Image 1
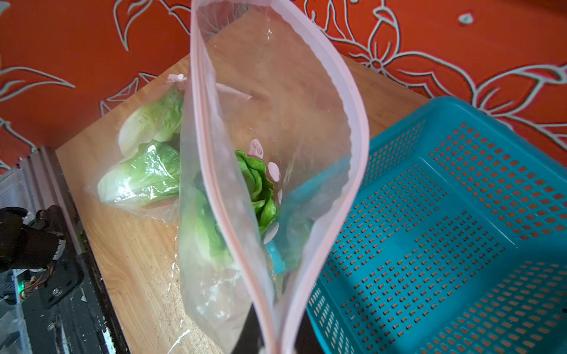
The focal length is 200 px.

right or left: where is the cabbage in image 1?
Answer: Left
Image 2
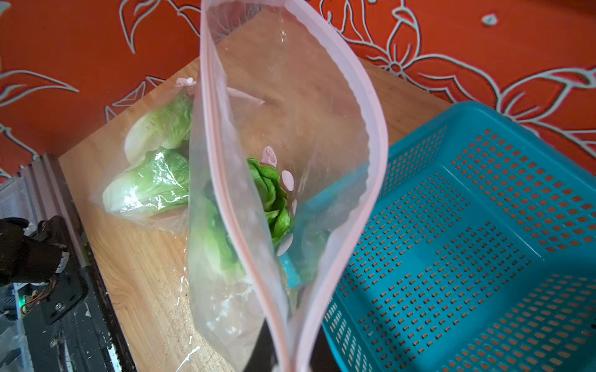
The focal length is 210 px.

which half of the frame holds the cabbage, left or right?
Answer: Left
